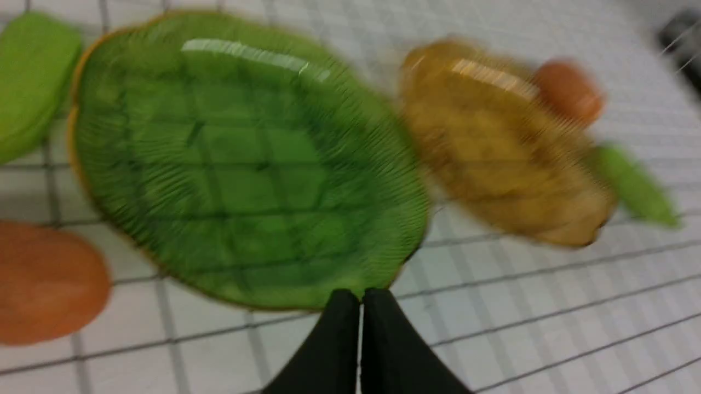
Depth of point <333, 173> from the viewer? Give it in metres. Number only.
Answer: 0.409
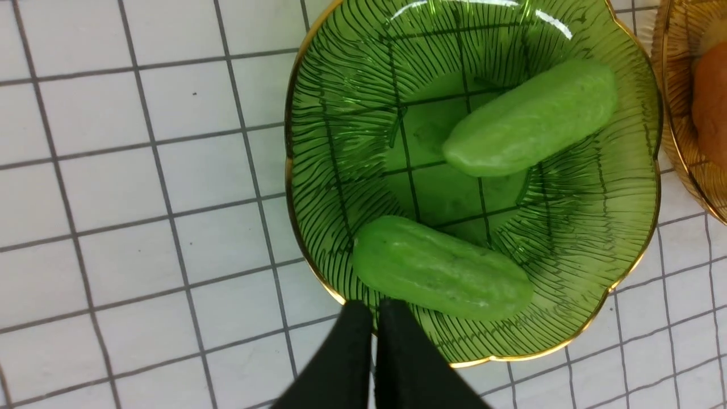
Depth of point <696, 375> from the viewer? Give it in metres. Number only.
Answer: 0.412
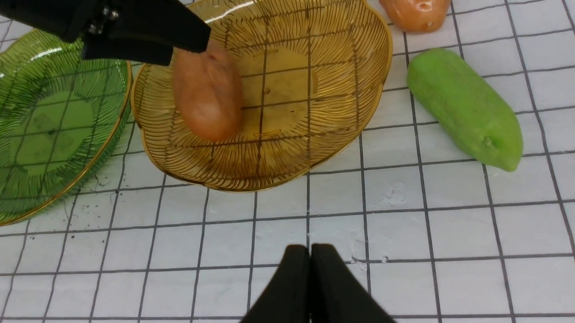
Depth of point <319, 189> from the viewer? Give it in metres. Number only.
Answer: 0.360
